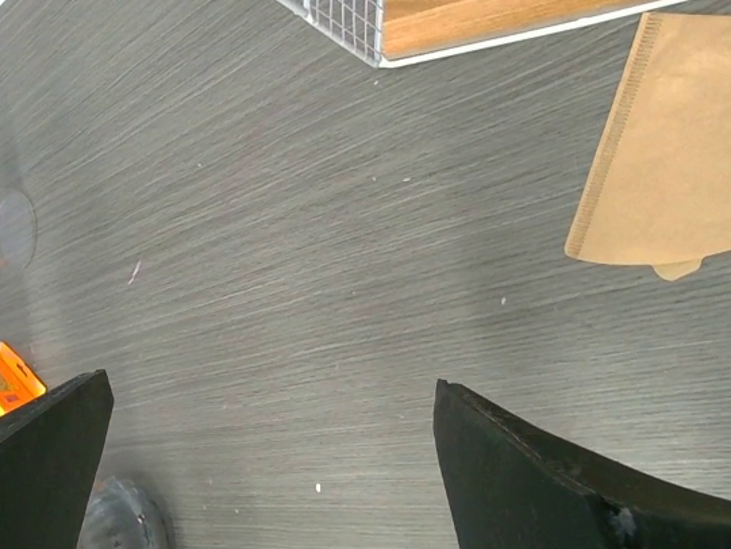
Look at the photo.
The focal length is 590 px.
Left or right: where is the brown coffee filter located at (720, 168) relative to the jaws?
Right.
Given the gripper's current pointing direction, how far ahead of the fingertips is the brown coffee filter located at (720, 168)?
About 132mm.
